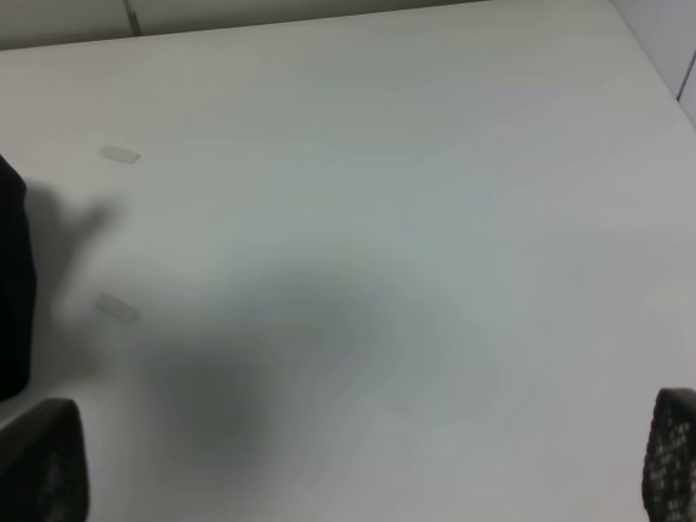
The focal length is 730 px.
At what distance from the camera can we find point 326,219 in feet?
1.69

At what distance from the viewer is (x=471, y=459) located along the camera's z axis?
15.65 inches

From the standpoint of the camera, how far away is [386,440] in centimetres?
40.6

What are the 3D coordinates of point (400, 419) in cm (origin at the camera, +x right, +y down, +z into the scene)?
(2.9, 8.9, 41.4)

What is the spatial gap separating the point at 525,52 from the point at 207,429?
42.5 centimetres

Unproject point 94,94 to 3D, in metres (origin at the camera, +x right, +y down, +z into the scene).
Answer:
(-0.209, -0.138, 0.612)

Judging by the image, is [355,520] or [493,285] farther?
[493,285]

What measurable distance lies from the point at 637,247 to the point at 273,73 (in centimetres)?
32.5

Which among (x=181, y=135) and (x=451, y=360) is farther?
(x=181, y=135)

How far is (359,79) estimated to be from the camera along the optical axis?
619 mm

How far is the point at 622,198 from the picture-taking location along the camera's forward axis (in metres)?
0.52

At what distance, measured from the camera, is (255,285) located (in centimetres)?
47.7

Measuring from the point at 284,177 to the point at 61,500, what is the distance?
45.3 cm

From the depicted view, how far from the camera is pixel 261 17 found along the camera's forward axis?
0.70 m

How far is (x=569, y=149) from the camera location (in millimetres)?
558

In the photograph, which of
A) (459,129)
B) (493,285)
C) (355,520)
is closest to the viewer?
(355,520)

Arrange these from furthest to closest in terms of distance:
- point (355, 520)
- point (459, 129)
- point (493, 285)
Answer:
point (459, 129), point (493, 285), point (355, 520)

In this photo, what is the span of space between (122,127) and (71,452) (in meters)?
0.52

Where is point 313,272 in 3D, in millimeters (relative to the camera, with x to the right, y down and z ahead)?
(-23, 8, 484)

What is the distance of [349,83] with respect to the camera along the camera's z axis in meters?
0.62

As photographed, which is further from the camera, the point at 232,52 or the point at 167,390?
the point at 232,52

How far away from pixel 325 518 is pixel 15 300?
235 millimetres

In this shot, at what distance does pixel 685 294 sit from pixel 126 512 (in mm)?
354
